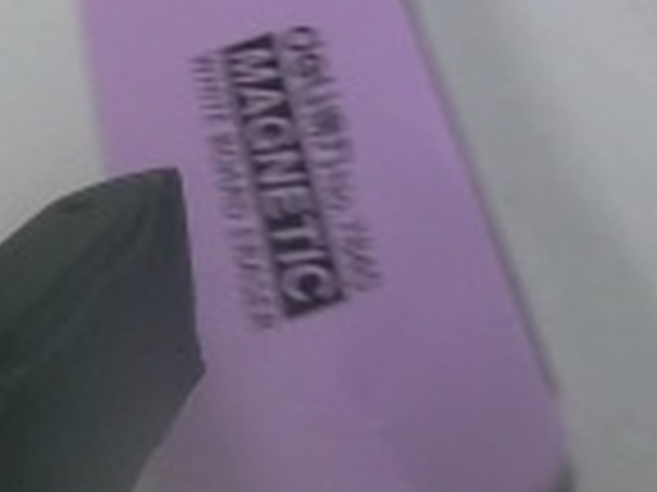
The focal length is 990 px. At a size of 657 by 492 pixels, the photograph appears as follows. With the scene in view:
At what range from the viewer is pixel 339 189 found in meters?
0.137

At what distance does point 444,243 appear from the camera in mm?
130

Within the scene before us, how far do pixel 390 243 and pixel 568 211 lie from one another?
0.133 ft

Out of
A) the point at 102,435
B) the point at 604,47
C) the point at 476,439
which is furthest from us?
the point at 604,47

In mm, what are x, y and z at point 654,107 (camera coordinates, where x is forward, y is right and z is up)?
(161, 55, 23)

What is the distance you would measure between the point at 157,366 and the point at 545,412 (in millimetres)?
48

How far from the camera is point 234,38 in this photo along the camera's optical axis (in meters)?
0.153

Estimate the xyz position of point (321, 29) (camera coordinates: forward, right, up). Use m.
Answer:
(0.149, -0.001, 0.033)

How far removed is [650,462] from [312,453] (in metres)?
0.050

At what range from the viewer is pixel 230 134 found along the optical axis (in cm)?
14.6

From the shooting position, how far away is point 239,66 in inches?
5.93

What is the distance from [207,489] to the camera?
12.6 cm

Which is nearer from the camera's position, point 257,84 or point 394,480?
point 394,480

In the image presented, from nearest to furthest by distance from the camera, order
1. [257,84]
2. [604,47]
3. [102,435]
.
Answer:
[102,435] < [257,84] < [604,47]

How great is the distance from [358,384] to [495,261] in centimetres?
2.3

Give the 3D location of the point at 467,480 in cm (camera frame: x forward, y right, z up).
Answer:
(11.7, 1.7, -2.7)

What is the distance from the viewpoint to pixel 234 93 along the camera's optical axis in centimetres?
14.9

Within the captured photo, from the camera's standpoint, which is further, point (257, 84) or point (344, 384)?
point (257, 84)

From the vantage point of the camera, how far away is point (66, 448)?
77 mm

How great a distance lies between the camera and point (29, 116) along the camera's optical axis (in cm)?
19.5
